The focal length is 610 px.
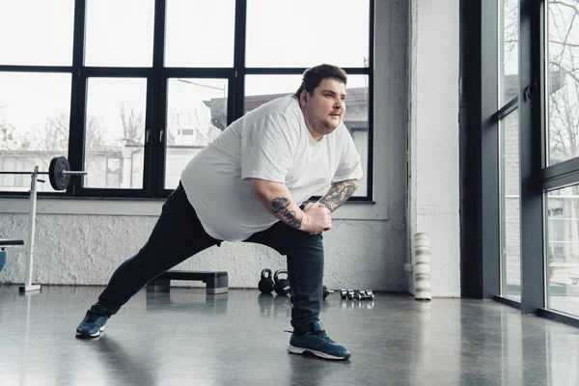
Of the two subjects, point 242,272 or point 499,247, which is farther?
point 242,272

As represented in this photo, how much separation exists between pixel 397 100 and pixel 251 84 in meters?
1.30

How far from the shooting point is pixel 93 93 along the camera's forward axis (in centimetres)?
555

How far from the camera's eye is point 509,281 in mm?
4184

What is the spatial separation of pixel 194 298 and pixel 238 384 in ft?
8.64

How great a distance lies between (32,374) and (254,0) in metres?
4.40

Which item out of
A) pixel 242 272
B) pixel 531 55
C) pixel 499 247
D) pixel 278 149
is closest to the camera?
pixel 278 149

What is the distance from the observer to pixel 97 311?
2531 mm

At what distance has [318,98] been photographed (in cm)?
213

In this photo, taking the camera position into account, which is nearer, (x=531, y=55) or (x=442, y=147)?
(x=531, y=55)

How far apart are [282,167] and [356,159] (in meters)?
0.48

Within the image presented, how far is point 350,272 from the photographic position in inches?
203

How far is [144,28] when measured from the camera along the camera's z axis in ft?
18.2

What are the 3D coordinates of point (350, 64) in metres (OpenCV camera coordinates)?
(0.55, -1.15, 5.45)

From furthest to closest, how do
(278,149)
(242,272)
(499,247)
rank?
(242,272)
(499,247)
(278,149)

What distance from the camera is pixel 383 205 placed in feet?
17.0

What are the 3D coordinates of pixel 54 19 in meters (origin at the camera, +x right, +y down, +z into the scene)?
(-2.17, -1.60, 5.62)

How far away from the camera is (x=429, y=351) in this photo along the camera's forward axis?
2299mm

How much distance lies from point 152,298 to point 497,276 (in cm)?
247

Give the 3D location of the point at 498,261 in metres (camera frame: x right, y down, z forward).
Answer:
(1.51, 0.50, 4.39)

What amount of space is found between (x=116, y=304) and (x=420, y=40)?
3308 mm

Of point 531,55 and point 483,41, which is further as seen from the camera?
point 483,41

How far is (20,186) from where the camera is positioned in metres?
5.52
